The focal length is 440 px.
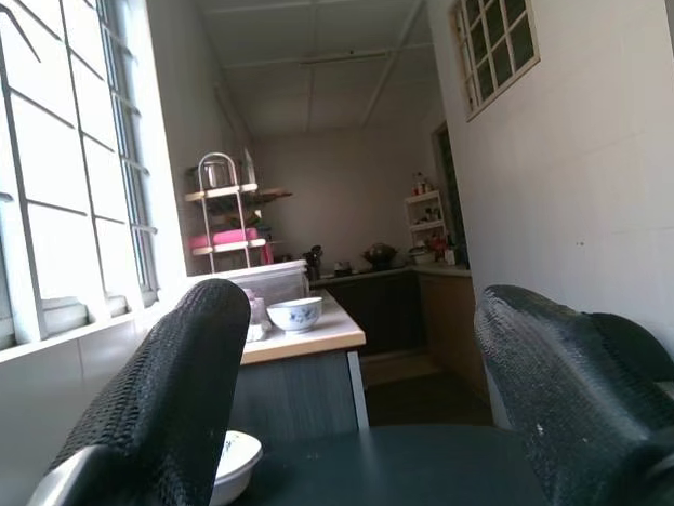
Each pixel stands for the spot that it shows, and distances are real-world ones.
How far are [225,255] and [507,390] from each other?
1.273 meters

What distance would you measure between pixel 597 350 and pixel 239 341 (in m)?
0.070

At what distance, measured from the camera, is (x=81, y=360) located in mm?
620

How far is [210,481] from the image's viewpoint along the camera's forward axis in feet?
0.243

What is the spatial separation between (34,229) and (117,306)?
272 mm

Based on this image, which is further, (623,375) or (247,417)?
(247,417)

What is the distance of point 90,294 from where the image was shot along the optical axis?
0.850m

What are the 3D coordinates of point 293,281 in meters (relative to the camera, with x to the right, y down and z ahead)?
(-0.103, 0.068, 1.057)

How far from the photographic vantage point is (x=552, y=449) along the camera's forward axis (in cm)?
7.1

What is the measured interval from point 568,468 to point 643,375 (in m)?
0.018

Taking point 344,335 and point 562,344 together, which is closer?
point 562,344

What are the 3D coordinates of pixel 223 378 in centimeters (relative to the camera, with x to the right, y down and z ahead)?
(-2.2, 2.4, 8.4)

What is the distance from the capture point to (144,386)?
6.3cm

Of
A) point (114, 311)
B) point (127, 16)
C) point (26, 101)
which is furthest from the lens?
point (127, 16)

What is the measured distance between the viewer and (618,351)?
0.216 ft

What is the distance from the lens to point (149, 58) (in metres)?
1.238

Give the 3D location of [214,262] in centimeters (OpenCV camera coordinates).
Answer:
(-35.9, 2.6, 129.5)

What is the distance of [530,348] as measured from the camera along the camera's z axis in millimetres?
78

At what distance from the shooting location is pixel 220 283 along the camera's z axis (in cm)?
9.8

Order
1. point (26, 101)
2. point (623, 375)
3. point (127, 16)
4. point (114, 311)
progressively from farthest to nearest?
point (127, 16)
point (114, 311)
point (26, 101)
point (623, 375)

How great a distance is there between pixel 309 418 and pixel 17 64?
0.793 metres

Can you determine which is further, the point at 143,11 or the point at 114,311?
the point at 143,11
